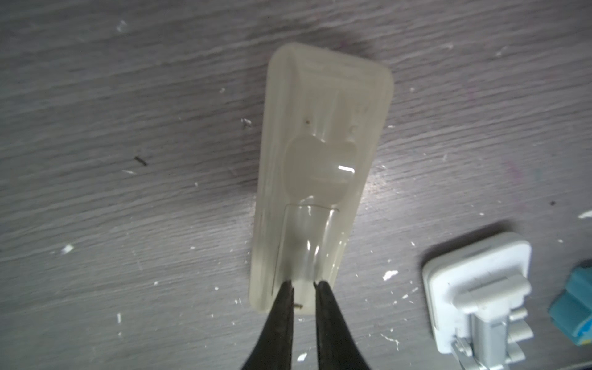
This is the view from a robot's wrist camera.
Operator: Estimate how far the spot at pixel (336,24) lies from the spot at pixel (102,104) in the physical scene. (in m) Format: JSON
Robot: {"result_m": 0.10}
Operator: the depth at the spot at pixel (217,148) in m? Format: JSON
Robot: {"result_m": 0.10}
Operator: Would you say the spot at pixel (197,328) lies more than 0.08 m from where the camera is? Format: JSON
Robot: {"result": true}
Operator: Checking: how far is the spot at pixel (102,104) from my camera right now in m? Format: JSON
Robot: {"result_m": 0.09}
Operator: How far does the spot at pixel (305,33) lie from the point of view of this shot in m? Format: JSON
Robot: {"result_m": 0.08}
Operator: Distance of the spot at pixel (86,205) from the lens in m? Format: JSON
Robot: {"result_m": 0.10}
Operator: Please tell me the depth of the spot at pixel (341,171) as seen from the camera. (in m) Format: JSON
Robot: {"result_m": 0.08}
